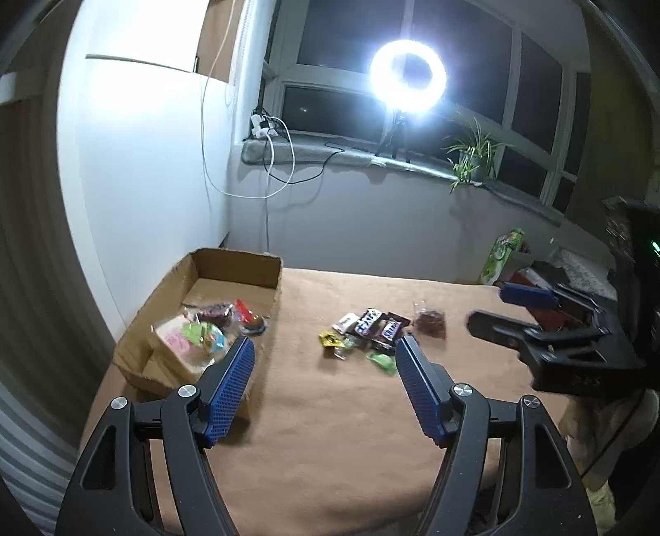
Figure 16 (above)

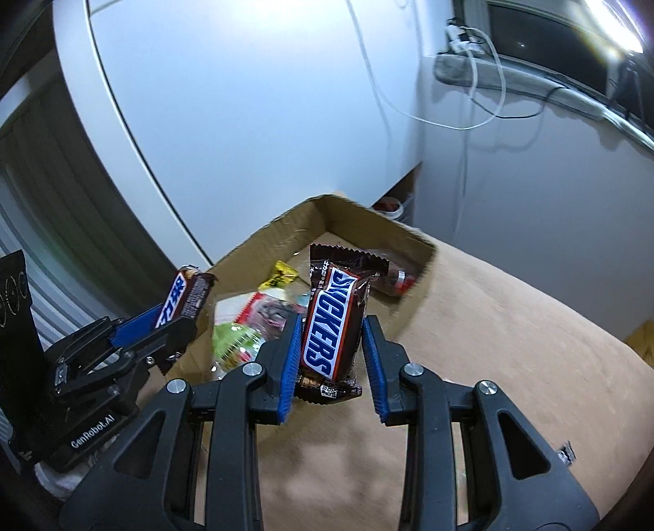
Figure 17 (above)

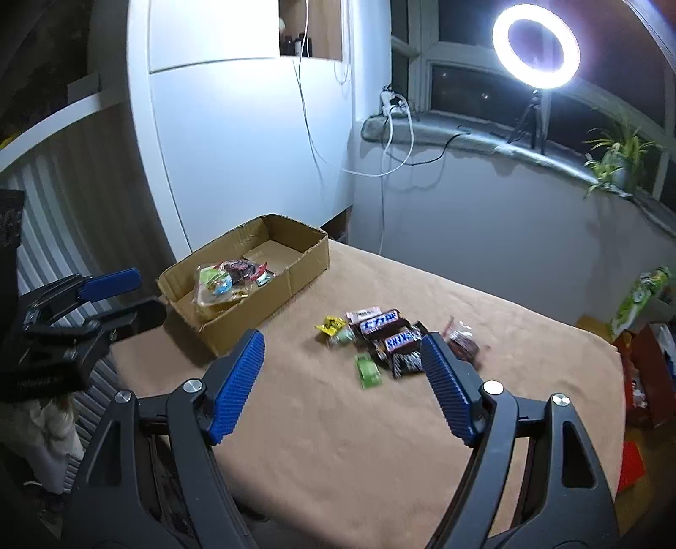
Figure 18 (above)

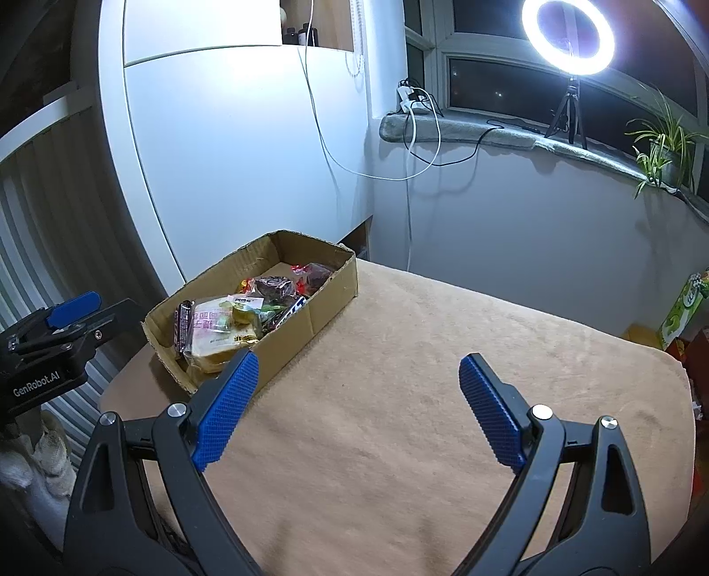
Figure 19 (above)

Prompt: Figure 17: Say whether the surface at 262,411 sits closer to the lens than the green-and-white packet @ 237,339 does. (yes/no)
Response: Yes.

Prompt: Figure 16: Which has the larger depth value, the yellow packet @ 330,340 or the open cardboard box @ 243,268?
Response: The open cardboard box.

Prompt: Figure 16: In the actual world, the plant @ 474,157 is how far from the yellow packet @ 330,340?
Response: Roughly 815 mm.

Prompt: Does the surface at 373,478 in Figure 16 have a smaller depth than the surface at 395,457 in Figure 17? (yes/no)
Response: No.

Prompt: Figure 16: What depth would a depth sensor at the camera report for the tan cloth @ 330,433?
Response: Roughly 237 mm.

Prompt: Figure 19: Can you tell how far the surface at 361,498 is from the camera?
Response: Roughly 170 mm.

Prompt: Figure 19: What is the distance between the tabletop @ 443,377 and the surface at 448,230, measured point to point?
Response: Roughly 582 mm.

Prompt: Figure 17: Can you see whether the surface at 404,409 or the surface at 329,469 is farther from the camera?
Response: The surface at 329,469.

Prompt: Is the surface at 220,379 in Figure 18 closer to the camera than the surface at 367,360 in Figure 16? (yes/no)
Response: Yes.

